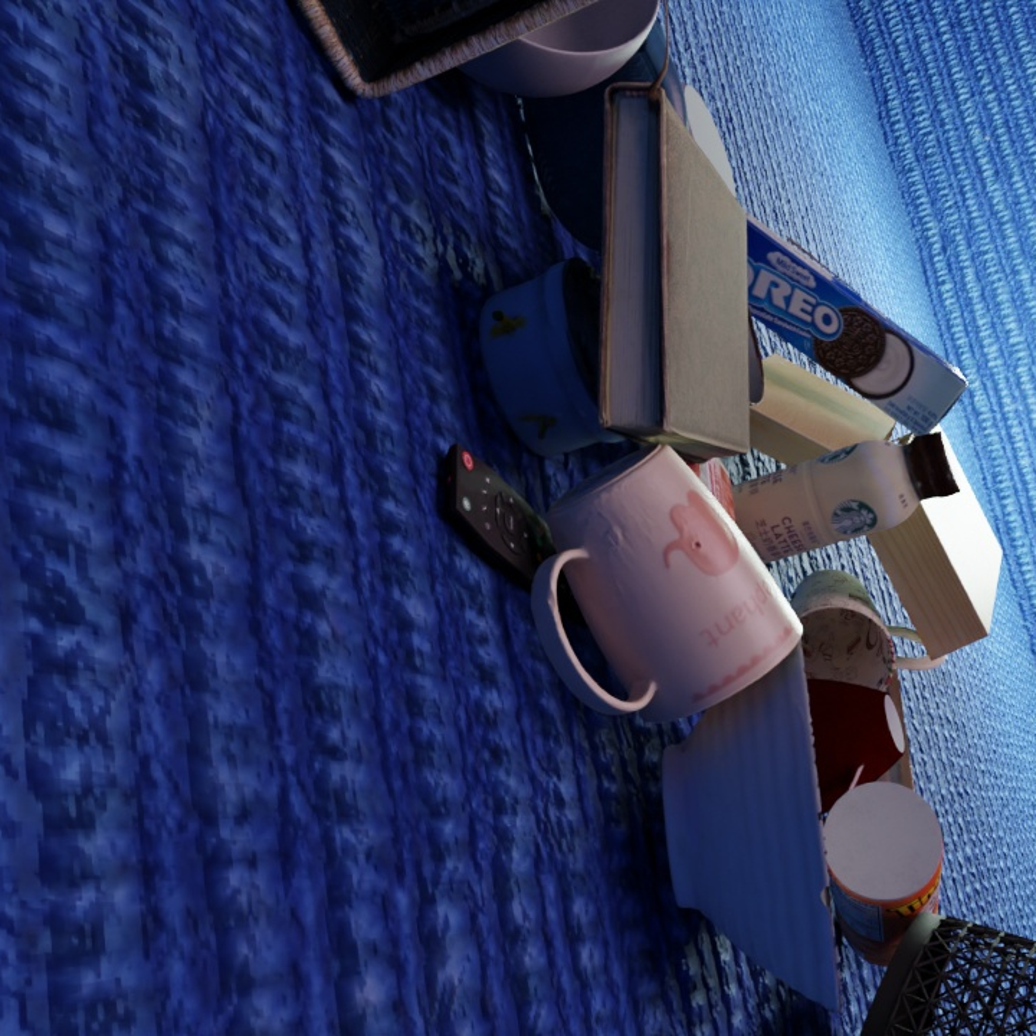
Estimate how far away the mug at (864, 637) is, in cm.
93.0
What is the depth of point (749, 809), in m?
0.581
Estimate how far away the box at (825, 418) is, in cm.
98.9
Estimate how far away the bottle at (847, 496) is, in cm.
81.5
